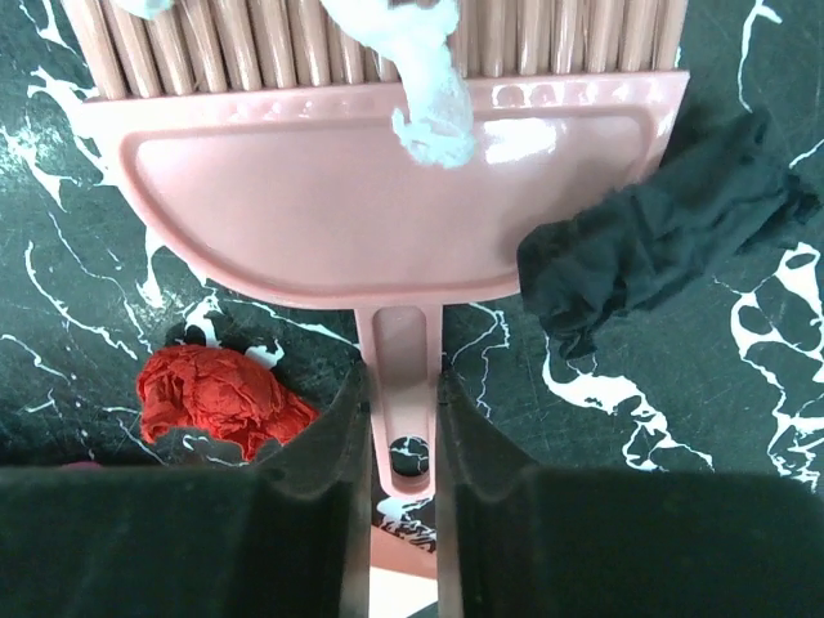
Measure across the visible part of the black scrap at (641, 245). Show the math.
True size ≈ 6.1 cm
Endpoints: (528, 311), (784, 162)
Apparent size = √((784 − 528)² + (311 − 162)²) = 296 px
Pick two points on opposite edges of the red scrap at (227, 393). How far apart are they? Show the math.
True size ≈ 2.6 cm
Endpoints: (219, 440), (236, 350)
Apparent size = √((236 − 219)² + (440 − 350)²) = 92 px
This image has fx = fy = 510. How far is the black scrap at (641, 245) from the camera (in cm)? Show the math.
Depth = focal length × true size / apparent size = 510 × 6.1 / 296 = 10.5 cm
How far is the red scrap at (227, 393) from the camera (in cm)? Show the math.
Depth = focal length × true size / apparent size = 510 × 2.6 / 92 = 14.4 cm
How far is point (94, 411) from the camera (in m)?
0.157
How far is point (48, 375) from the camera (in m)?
0.149
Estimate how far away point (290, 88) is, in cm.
10.0
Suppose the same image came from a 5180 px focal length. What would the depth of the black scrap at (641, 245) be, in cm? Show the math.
Depth = focal length × true size / apparent size = 5180 × 6.1 / 296 = 106.7 cm
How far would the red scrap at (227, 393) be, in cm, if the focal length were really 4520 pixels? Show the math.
Depth = focal length × true size / apparent size = 4520 × 2.6 / 92 = 127.7 cm
